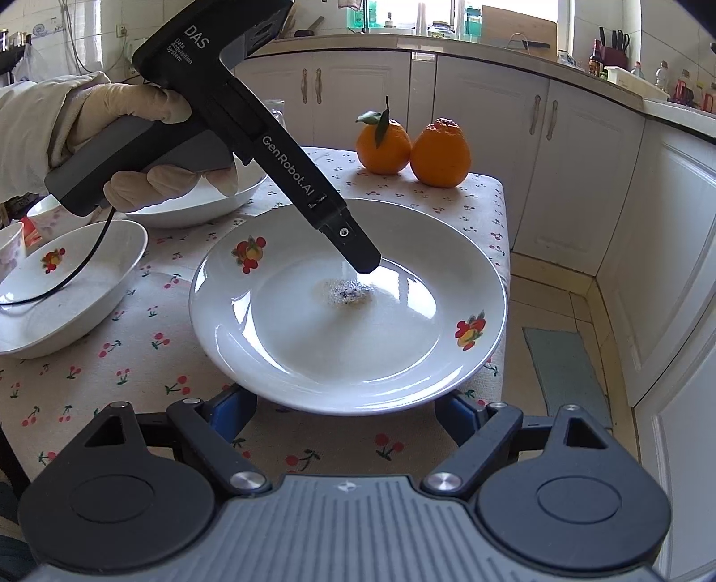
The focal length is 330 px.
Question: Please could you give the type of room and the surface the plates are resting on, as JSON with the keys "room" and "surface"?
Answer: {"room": "kitchen", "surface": "table with a cherry-patterned covering"}

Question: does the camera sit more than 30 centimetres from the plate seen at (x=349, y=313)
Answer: No.

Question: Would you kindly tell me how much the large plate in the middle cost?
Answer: I'm afraid the photo can't show what the plate cost, so I can't tell.

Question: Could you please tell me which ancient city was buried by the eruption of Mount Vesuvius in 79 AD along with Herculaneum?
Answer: Pompeii was buried along with Herculaneum by that eruption.

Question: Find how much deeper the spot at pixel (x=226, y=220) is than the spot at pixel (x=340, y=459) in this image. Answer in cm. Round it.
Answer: Around 18 centimetres.

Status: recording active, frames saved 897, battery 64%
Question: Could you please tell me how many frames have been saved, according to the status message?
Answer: The status message says that 897 frames have been saved.

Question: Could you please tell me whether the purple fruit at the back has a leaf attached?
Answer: The fruit at the back are orange rather than purple, and one of them has a leaf attached.

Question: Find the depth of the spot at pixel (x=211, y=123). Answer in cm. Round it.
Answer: Around 13 centimetres.

